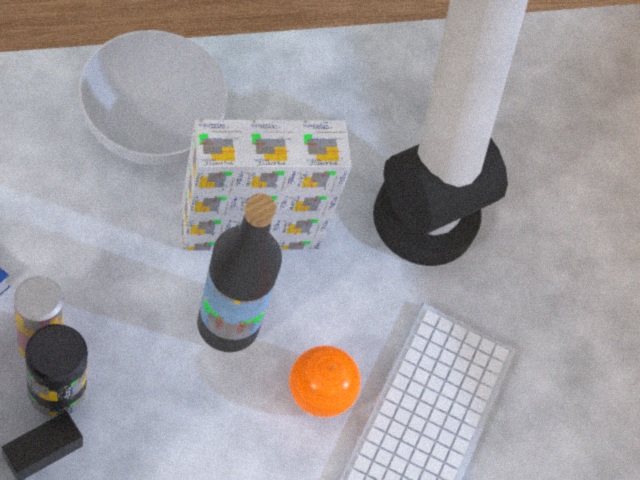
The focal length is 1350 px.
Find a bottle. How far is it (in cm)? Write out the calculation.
Position in the image: (240, 279)
Edge pixels: (210, 261), (274, 283)
Apparent size = √((274 - 210)² + (283 - 261)²) = 68 px
Actual size ≈ 7.2 cm
Distance = focal length · actual size / apparent size = 1350 · 7.2 / 68 = 142.9 cm
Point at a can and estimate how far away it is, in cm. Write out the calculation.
Position in the image: (36, 307)
Edge pixels: (15, 317), (63, 317)
Apparent size = 63 - 15 = 48 px
Actual size ≈ 5.1 cm
Distance = focal length · actual size / apparent size = 1350 · 5.1 / 48 = 143.4 cm
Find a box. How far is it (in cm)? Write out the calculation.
Position in the image: (42, 446)
Edge pixels: (8, 465), (76, 427)
Apparent size = √((76 - 8)² + (465 - 427)²) = 78 px
Actual size ≈ 8.3 cm
Distance = focal length · actual size / apparent size = 1350 · 8.3 / 78 = 143.7 cm
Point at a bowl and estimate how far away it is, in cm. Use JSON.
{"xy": [150, 95], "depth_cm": 173.7}
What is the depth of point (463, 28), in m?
1.385
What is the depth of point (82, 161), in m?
1.684
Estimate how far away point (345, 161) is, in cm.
150.2
